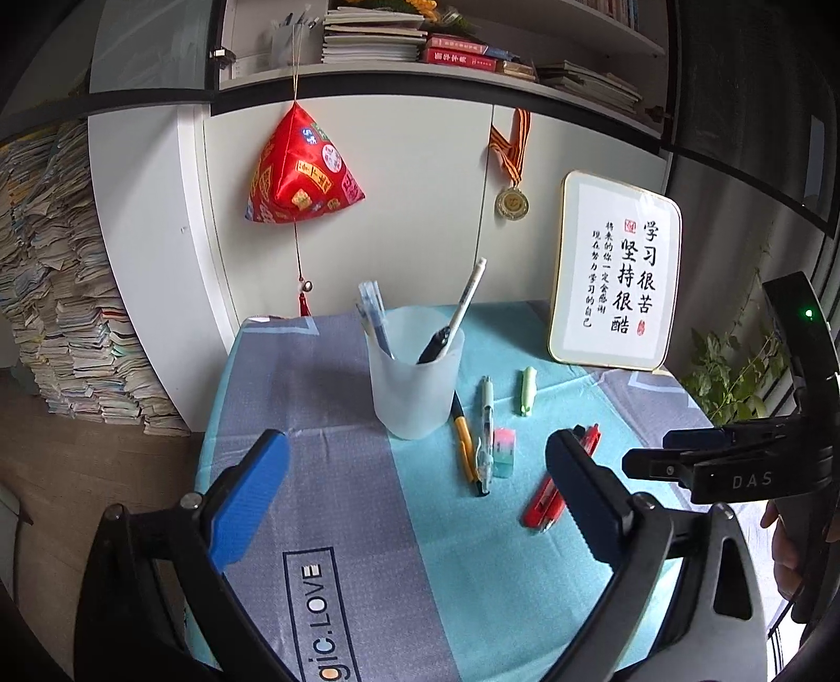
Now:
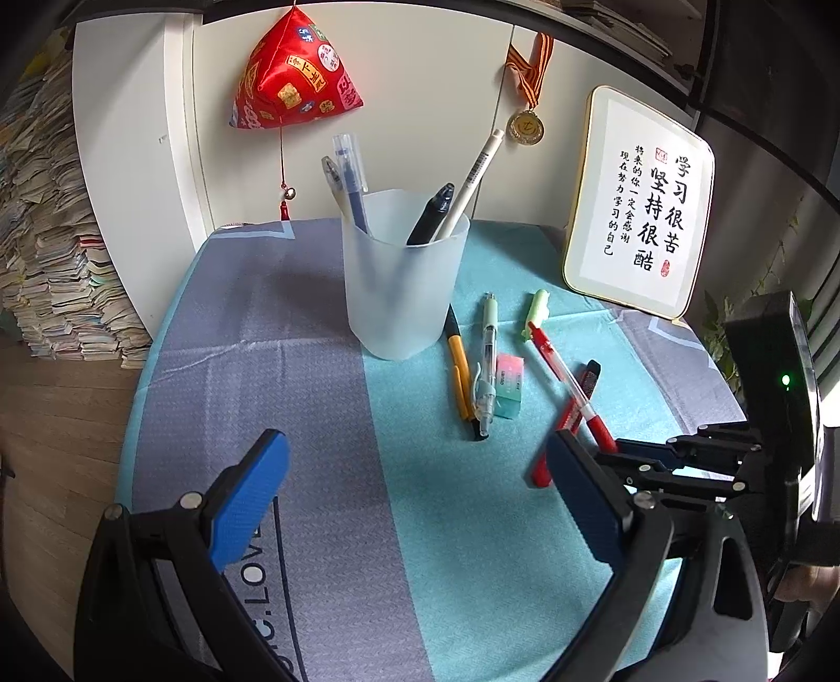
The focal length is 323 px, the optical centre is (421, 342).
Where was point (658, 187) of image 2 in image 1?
[628, 256]
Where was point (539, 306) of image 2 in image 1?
[529, 382]
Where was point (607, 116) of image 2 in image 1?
[579, 200]
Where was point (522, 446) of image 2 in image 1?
[516, 497]
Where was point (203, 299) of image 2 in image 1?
[248, 391]
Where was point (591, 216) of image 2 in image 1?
[570, 295]
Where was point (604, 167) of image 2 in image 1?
[578, 249]
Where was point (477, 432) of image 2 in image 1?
[480, 490]
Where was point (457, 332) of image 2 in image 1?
[461, 413]
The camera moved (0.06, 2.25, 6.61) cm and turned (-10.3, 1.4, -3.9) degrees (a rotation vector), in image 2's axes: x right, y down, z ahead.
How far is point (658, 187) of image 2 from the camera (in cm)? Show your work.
In image 1: (628, 256)
Lens distortion: too large to triangulate
Depth ≈ 25.5 cm
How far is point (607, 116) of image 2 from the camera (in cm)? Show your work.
In image 1: (579, 200)
Lens distortion: too large to triangulate
Depth ≈ 23.3 cm
